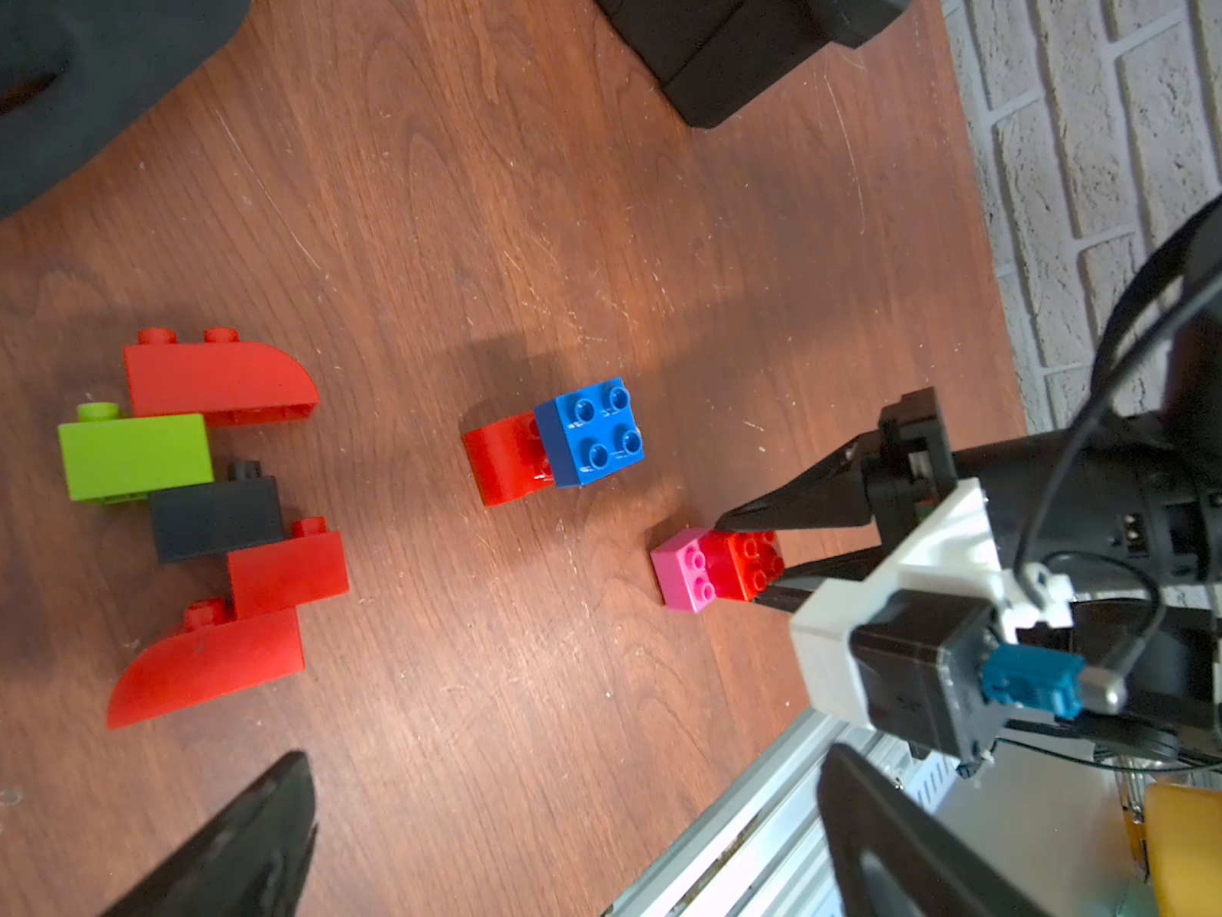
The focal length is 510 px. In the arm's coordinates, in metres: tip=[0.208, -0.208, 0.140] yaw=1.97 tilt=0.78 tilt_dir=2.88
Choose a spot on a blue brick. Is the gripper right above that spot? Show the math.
Blue brick: at (585, 422)
Spot straight below the gripper: (401, 642)
Offset right in the image ≈ 0.047 m
Offset up in the image ≈ 0.077 m
Image right, in the arm's axes = (cos(yaw), sin(yaw)) = (cos(1.97), sin(1.97)) = (-0.389, 0.921)
Image up, in the arm's axes = (-sin(yaw), cos(yaw)) = (-0.921, -0.389)
Move = offset right × image right + offset up × image up = 0.047 × (-0.389, 0.921) + 0.077 × (-0.921, -0.389) = (-0.089, 0.013) m
Target = tip + move = (0.208, -0.208) + (-0.089, 0.013) = (0.119, -0.195) m
Length of the move = √((-0.089)² + 0.013²) = 0.090 m
Lined up (within 0.02 m)? 0.090 ≥ 0.02, so no
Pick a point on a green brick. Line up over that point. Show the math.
Green brick: at (127, 456)
Spot straight below the gripper: (401, 642)
Offset right in the image ≈ -0.083 m
Offset up in the image ≈ 0.060 m
Image right, in the arm's axes = (cos(yaw), sin(yaw)) = (cos(1.97), sin(1.97)) = (-0.389, 0.921)
Image up, in the arm's axes = (-sin(yaw), cos(yaw)) = (-0.921, -0.389)
Move = offset right × image right + offset up × image up = -0.083 × (-0.389, 0.921) + 0.060 × (-0.921, -0.389) = (-0.023, -0.100) m
Target = tip + move = (0.208, -0.208) + (-0.023, -0.100) = (0.185, -0.308) m
Length of the move = √((-0.023)² + (-0.100)²) = 0.103 m
Lined up to begin with (within 0.02 m)? 0.103 ≥ 0.02, so no
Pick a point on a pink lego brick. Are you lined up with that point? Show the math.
Pink lego brick: at (686, 587)
Spot straight below the gripper: (401, 642)
Offset right in the image ≈ 0.137 m
Offset up in the image ≈ 0.015 m
Image right, in the arm's axes = (cos(yaw), sin(yaw)) = (cos(1.97), sin(1.97)) = (-0.389, 0.921)
Image up, in the arm's axes = (-sin(yaw), cos(yaw)) = (-0.921, -0.389)
Move = offset right × image right + offset up × image up = 0.137 × (-0.389, 0.921) + 0.015 × (-0.921, -0.389) = (-0.067, 0.120) m
Target = tip + move = (0.208, -0.208) + (-0.067, 0.120) = (0.141, -0.088) m
Length of the move = √((-0.067)² + 0.120²) = 0.137 m
Lined up (within 0.02 m)? 0.137 ≥ 0.02, so no
